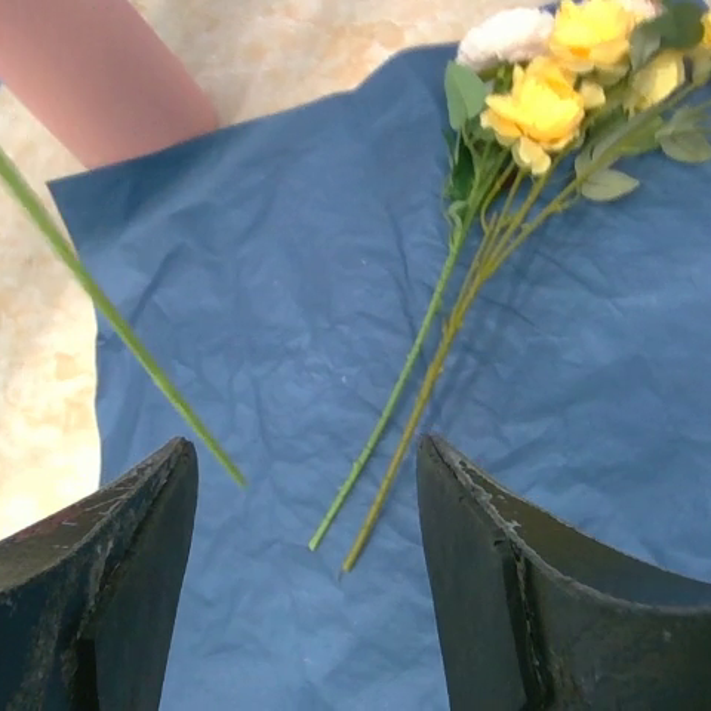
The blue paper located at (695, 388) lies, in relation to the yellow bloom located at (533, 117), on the right side of it in the image.
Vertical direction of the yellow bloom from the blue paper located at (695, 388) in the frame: up
